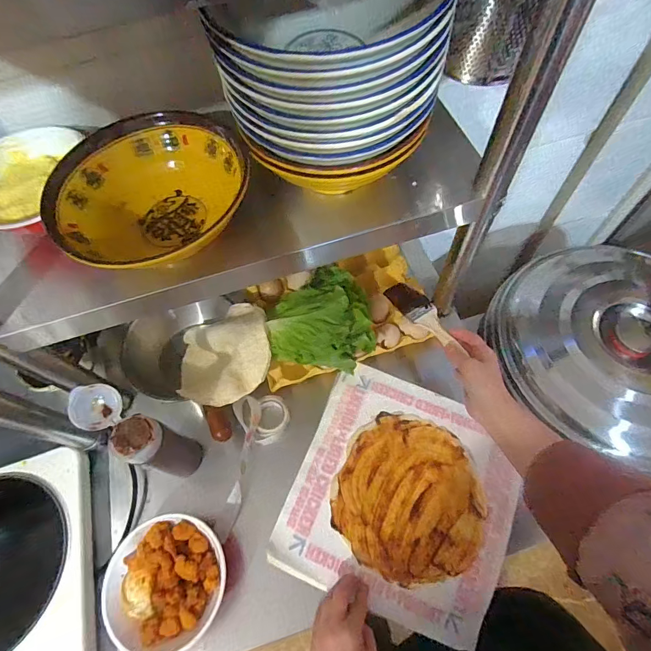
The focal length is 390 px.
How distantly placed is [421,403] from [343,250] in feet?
1.25

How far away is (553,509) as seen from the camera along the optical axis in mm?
371

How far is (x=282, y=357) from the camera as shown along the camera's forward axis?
1.801ft

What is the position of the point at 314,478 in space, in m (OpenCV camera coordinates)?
(-0.015, 0.211, 0.539)

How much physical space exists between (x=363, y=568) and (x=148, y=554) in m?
0.27

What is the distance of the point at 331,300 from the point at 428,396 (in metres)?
0.21

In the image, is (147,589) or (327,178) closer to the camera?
(327,178)

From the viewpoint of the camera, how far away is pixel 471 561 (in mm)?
484

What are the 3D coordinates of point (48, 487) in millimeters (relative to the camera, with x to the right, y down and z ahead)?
(-367, 214, 515)

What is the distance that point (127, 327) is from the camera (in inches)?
22.98

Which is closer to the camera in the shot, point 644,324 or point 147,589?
point 147,589

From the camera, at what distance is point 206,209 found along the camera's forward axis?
421mm

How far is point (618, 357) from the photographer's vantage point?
2.051 ft

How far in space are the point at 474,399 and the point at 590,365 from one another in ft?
0.93

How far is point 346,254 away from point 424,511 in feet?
1.67

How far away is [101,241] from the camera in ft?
1.26

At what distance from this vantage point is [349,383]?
594mm

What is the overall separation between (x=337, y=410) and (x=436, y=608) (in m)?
0.27

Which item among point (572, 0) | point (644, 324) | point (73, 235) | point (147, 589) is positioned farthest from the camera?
point (644, 324)

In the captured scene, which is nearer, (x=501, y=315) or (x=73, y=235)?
(x=73, y=235)

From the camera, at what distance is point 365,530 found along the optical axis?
0.51 m

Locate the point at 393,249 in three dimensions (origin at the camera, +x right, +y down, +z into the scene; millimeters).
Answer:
(120, -134, 689)

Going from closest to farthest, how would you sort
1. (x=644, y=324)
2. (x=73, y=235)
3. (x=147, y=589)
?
(x=73, y=235), (x=147, y=589), (x=644, y=324)
